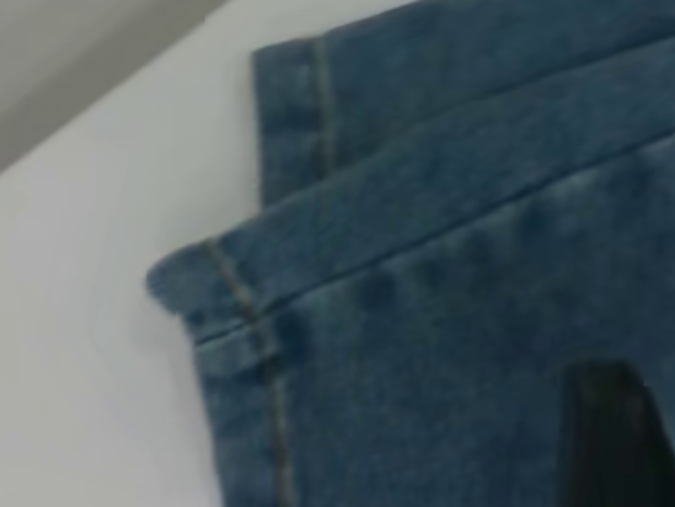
**how far away is the spot at x=533, y=403 from the camera in this shot
I need it in inches.**
Around 9.2 inches

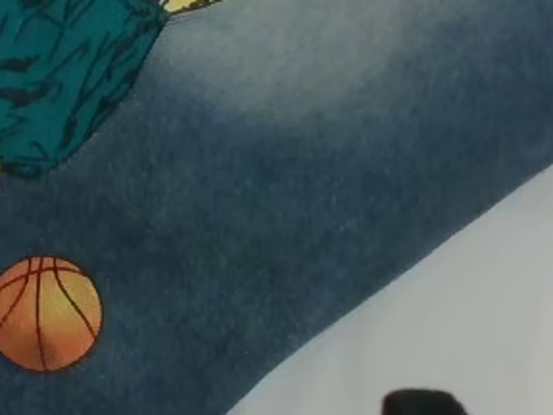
**how far away is the printed leg near x=41, y=108 from the camera in this shot
I need it in inches.**
Around 11.1 inches

